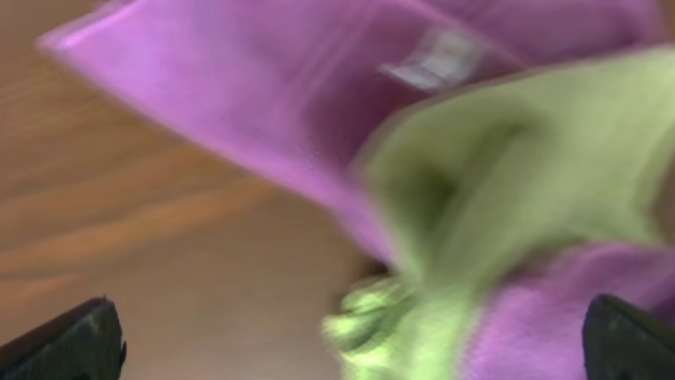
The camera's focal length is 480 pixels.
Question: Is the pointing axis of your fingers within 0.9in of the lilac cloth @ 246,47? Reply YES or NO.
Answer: NO

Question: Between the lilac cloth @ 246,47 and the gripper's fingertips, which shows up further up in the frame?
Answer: the lilac cloth @ 246,47

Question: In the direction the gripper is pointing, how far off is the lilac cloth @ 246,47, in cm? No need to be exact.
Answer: 15cm

